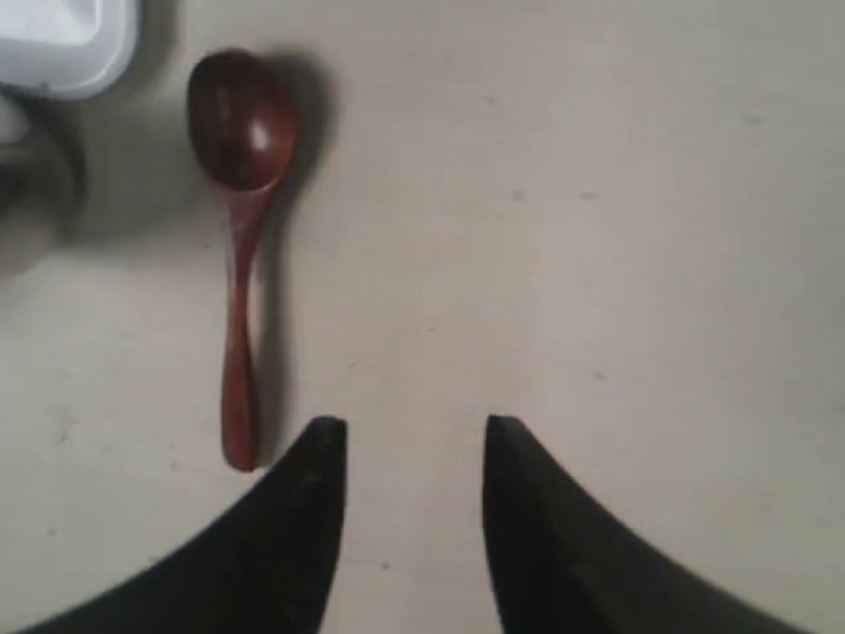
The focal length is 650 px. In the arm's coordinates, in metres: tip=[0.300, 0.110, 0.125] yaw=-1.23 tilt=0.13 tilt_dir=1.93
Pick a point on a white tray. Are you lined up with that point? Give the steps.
White tray: pixel (66, 49)
Going straight down, the gripper lands at: (463, 248)
Offset right in the picture: about -0.151 m
Offset up in the picture: about 0.066 m
Picture right, in the arm's axes = (cos(yaw), sin(yaw)) = (cos(-1.23), sin(-1.23)) = (0.334, -0.942)
Picture up, in the arm's axes = (-sin(yaw), cos(yaw)) = (0.942, 0.334)
Move = offset right * picture right + offset up * picture up = -0.151 * (0.334, -0.942) + 0.066 * (0.942, 0.334) = (0.012, 0.164) m
Goal = tip + move = (0.300, 0.110) + (0.012, 0.164) = (0.312, 0.274) m
Distance to move = sqrt(0.012^2 + 0.164^2) = 0.164 m
Lined up (within 0.02 m)? 0.164 >= 0.02, so no
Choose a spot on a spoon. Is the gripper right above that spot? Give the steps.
Spoon: pixel (242, 118)
Going straight down, the gripper lands at: (463, 248)
Offset right in the picture: about -0.079 m
Offset up in the picture: about 0.047 m
Picture right, in the arm's axes = (cos(yaw), sin(yaw)) = (cos(-1.23), sin(-1.23)) = (0.334, -0.942)
Picture up, in the arm's axes = (-sin(yaw), cos(yaw)) = (0.942, 0.334)
Move = offset right * picture right + offset up * picture up = -0.079 * (0.334, -0.942) + 0.047 * (0.942, 0.334) = (0.018, 0.090) m
Goal = tip + move = (0.300, 0.110) + (0.018, 0.090) = (0.318, 0.200) m
Distance to move = sqrt(0.018^2 + 0.090^2) = 0.092 m
Lined up (within 0.02 m)? 0.092 >= 0.02, so no
